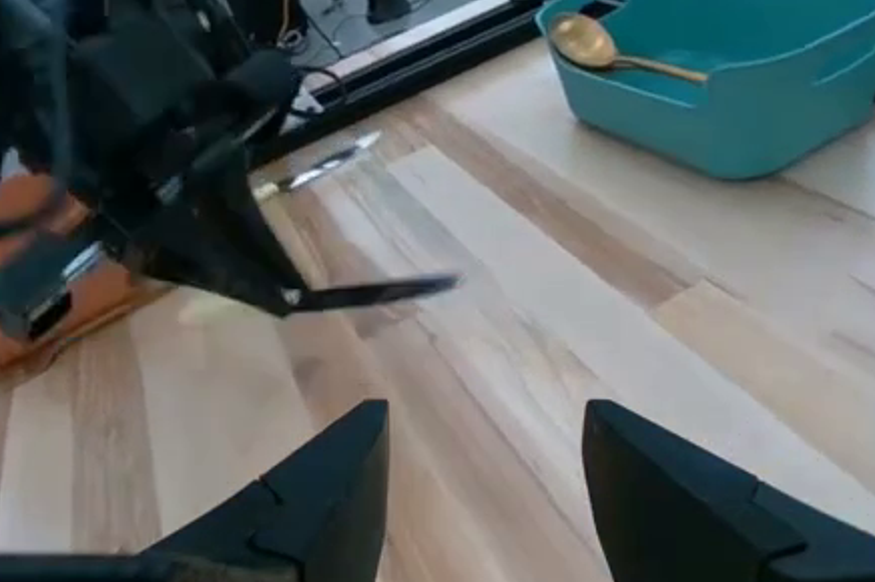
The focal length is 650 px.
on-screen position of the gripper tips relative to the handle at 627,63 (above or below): below
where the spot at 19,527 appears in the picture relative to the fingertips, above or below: below
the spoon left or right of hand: right
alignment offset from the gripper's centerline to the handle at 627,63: 12.7 cm to the right / 6.0 cm up
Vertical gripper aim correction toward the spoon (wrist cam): up
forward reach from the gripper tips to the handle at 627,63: 39.8 cm
